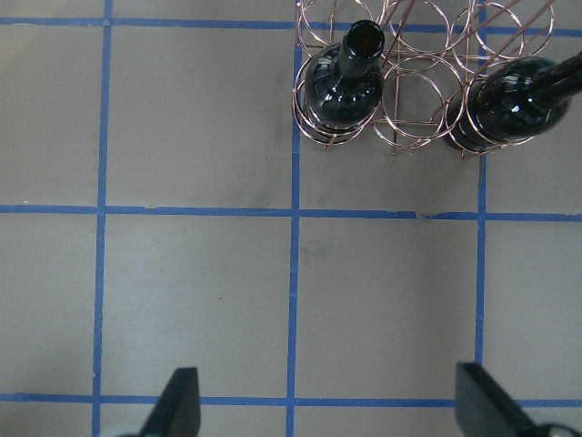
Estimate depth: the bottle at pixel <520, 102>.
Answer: About 36.0 cm
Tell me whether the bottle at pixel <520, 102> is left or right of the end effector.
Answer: Right
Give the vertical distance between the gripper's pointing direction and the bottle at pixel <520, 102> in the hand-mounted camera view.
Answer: Up by 13.9 cm
